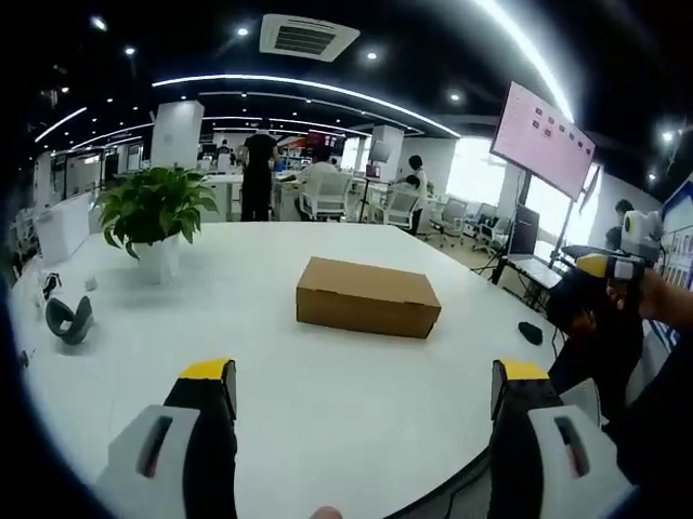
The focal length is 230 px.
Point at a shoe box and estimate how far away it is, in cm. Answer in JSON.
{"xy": [368, 297], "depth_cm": 43.3}
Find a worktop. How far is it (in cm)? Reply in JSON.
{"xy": [325, 410], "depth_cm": 28.8}
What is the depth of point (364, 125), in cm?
623.3
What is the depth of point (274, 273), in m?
0.63
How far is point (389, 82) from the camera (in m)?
3.20
